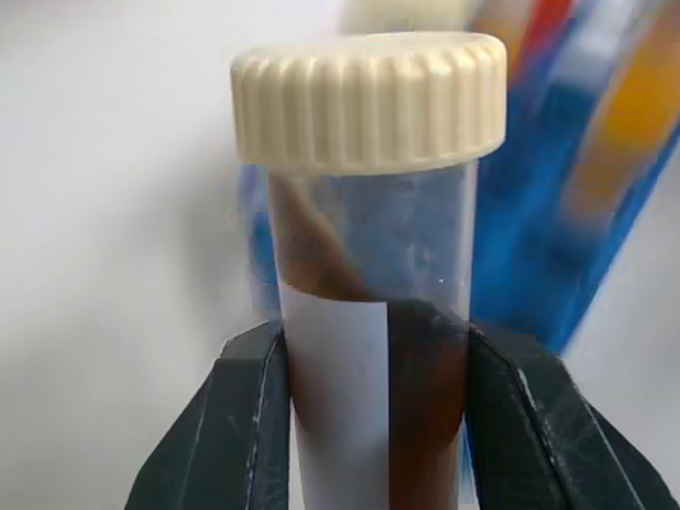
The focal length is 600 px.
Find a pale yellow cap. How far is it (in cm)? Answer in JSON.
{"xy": [371, 107], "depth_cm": 6.7}
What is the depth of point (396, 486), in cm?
8.6
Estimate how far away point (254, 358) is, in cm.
8.0
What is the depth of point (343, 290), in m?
0.076
